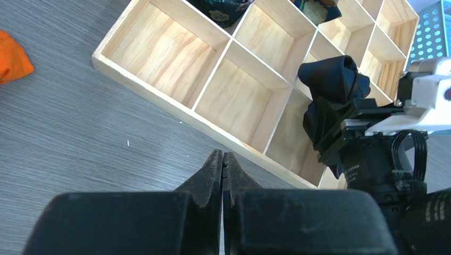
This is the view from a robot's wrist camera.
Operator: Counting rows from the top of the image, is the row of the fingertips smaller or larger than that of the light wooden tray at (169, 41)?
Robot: larger
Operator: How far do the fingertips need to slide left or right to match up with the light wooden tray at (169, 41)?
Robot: 7.0 cm to the left
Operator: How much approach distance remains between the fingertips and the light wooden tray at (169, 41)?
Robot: 19.7 cm
